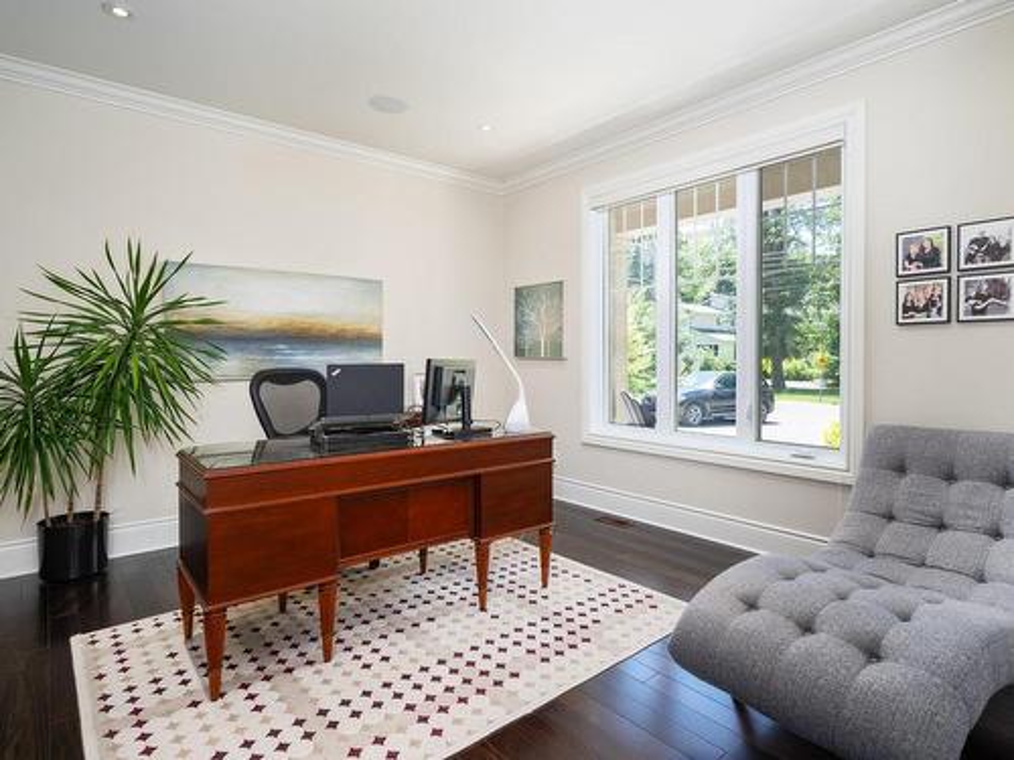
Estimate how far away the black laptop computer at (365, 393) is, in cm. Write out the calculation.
Opposite edges: (326, 390), (404, 390)
True size ≈ 34.9 cm
Size in pixels = 404 - 326 = 78 px
Focal length ≈ 570 px
Depth = focal length * true size / size in pixels = 570 * 34.9 / 78 = 255.0 cm
